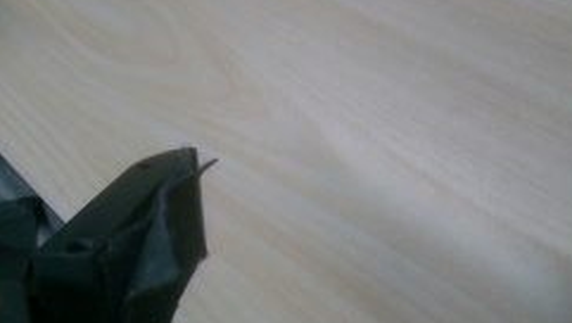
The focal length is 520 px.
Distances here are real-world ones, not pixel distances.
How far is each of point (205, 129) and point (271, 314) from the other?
64 mm

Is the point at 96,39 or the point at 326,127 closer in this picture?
the point at 326,127

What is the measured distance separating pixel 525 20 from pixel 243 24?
0.10m

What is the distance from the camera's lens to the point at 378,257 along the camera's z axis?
0.446ft

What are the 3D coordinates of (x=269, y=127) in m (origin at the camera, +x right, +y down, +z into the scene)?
(-0.005, -0.011, 0.163)

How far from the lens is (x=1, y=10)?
0.24 m

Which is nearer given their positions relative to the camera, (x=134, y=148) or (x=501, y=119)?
(x=501, y=119)

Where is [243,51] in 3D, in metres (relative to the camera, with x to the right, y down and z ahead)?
(-0.014, -0.038, 0.180)

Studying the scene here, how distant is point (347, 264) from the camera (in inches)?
5.44

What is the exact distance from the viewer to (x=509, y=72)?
0.14m

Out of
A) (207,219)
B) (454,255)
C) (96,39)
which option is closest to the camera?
(454,255)

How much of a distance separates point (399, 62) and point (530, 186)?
0.181ft

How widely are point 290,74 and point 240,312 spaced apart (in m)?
0.07

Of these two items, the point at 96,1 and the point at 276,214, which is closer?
the point at 276,214

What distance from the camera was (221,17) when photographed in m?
0.19

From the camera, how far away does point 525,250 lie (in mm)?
121

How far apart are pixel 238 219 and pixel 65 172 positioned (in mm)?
72

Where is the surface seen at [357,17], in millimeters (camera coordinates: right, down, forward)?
(24, -48, 169)

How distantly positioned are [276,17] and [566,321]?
130 millimetres

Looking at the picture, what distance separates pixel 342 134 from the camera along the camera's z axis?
0.15 m

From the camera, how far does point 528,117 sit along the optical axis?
0.13m

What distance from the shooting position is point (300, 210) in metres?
0.15

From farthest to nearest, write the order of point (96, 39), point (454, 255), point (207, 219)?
point (96, 39)
point (207, 219)
point (454, 255)
